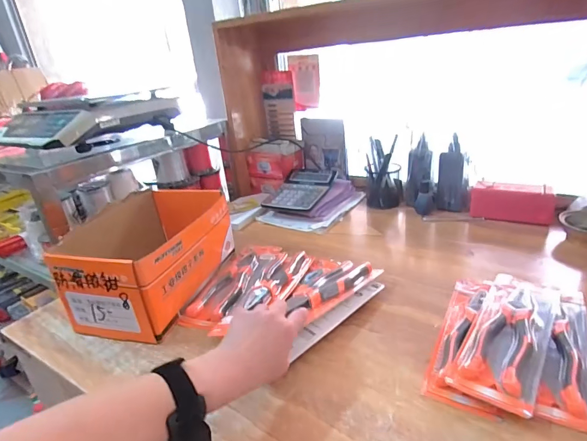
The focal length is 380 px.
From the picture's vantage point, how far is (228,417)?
1.392 feet

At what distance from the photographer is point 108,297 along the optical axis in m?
0.536

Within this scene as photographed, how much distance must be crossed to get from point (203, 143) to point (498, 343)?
818 millimetres

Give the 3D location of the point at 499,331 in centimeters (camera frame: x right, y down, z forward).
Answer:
(25.6, 13.8, 46.7)

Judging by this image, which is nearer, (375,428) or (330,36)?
(375,428)

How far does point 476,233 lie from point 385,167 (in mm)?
248

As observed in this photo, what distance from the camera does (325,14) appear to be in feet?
3.109

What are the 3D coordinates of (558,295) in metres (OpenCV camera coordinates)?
(0.390, 0.109, 0.552)

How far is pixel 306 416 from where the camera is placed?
41.9 centimetres

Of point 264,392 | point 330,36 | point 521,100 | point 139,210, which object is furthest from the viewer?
point 330,36

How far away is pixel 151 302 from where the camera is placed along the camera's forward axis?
1.729ft

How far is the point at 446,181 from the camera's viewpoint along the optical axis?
0.863 metres

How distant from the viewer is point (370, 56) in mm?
1018

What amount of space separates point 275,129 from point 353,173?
271 mm

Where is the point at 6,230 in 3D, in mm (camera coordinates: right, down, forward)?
(-812, 27, 1065)

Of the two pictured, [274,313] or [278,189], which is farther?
[278,189]

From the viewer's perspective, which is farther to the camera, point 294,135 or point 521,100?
point 294,135

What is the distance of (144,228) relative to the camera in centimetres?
76.1

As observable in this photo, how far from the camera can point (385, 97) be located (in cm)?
100.6

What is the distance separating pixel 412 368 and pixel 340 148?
679 mm

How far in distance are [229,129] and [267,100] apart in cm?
17.4

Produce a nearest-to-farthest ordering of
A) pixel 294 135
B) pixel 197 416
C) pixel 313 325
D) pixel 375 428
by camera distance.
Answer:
1. pixel 197 416
2. pixel 375 428
3. pixel 313 325
4. pixel 294 135

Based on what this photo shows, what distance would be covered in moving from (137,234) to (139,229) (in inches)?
0.45
